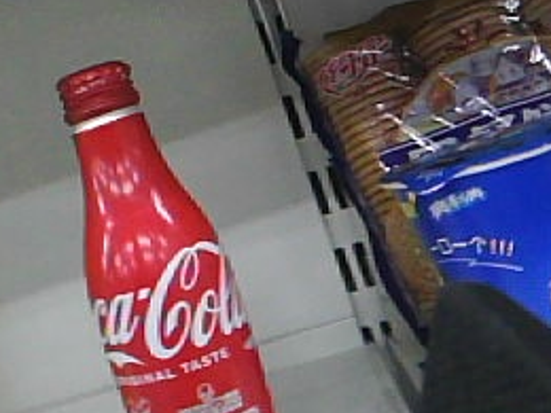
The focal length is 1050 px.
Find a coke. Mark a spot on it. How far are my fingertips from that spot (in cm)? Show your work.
Where the fingertips would meet: pixel (122, 355), depth ≈ 12.0 cm
Coke: pixel (181, 358), depth ≈ 36.3 cm
Ahead = object depth - fingertip depth = 36.3 - 12.0 = 24.3 cm
Right of the fingertips ≈ 2.0 cm
Down from the fingertips ≈ 6.2 cm
Straight-line distance = √(ahead² + right² + down²) = √(24.3² + 2.0² + 6.2²) = 25.2 cm
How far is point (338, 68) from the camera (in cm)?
57.6
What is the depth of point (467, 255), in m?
0.408
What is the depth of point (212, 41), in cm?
65.6
